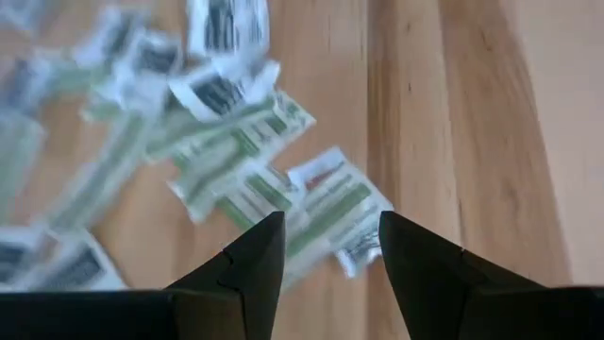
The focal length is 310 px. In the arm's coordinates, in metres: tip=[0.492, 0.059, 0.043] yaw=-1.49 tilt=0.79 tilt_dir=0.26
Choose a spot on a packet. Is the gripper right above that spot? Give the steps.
Packet: pixel (212, 161)
Going straight down, the gripper lands at: (345, 243)
Error right in the picture ~ -0.071 m
Error up in the picture ~ 0.046 m
Picture right, in the arm's axes = (cos(yaw), sin(yaw)) = (cos(-1.49), sin(-1.49)) = (0.081, -0.997)
Picture up, in the arm's axes = (-sin(yaw), cos(yaw)) = (0.997, 0.081)
Move = error right * picture right + error up * picture up = -0.071 * (0.081, -0.997) + 0.046 * (0.997, 0.081) = (0.040, 0.075) m
Goal = tip + move = (0.492, 0.059) + (0.040, 0.075) = (0.532, 0.134) m
Length of the move = sqrt(0.040**2 + 0.075**2) = 0.085 m
Lined up (within 0.02 m)? 0.085 >= 0.02, so no
